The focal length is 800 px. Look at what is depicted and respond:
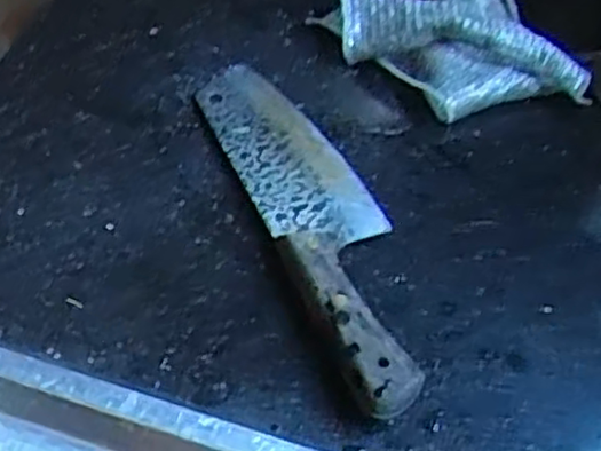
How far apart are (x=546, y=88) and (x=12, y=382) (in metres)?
0.44

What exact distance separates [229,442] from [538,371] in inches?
7.22

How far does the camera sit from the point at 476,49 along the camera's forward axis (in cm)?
60.8

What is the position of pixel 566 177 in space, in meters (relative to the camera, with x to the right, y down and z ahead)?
(0.187, -0.034, 0.575)

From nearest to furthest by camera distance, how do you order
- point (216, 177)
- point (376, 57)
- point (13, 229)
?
point (13, 229) → point (216, 177) → point (376, 57)

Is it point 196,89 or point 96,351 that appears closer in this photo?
point 96,351

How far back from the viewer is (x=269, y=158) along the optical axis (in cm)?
54.0

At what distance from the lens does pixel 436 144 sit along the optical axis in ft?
1.92

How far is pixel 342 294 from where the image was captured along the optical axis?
1.481ft

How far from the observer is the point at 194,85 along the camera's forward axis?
58.6cm

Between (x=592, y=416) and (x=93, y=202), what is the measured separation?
318 mm

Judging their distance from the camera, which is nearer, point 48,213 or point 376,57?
point 48,213

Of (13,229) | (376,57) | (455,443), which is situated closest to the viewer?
(455,443)

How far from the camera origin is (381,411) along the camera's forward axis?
409 mm

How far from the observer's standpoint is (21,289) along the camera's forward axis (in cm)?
45.3

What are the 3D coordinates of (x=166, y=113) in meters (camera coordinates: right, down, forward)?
(-0.095, -0.080, 0.563)

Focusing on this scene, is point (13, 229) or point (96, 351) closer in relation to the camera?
point (96, 351)

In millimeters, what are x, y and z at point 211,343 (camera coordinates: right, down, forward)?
(-50, 66, 448)

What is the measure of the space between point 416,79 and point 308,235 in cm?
19.1

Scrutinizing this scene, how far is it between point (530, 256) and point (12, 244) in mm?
324

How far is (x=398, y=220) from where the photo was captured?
0.53m

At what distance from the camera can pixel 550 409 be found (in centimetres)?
44.9

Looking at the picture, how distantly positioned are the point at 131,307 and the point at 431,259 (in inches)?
7.47
